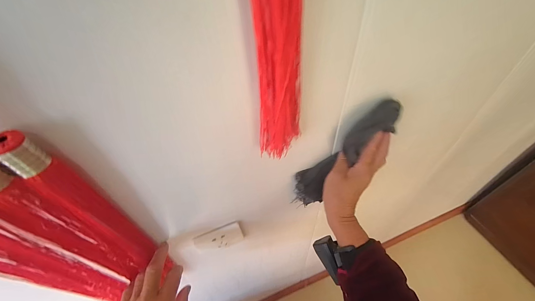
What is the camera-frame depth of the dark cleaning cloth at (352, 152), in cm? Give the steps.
Opposite edges: (293, 201), (398, 102)
Actual size parallel to the image plane ≈ 22.0 cm
Size in the image = √((398 − 293)² + (201 − 102)²) = 144 px
Focal length ≈ 230 px
Distance from the camera = focal length × actual size ÷ size in the image = 230 × 22.0 ÷ 144 = 35.1 cm
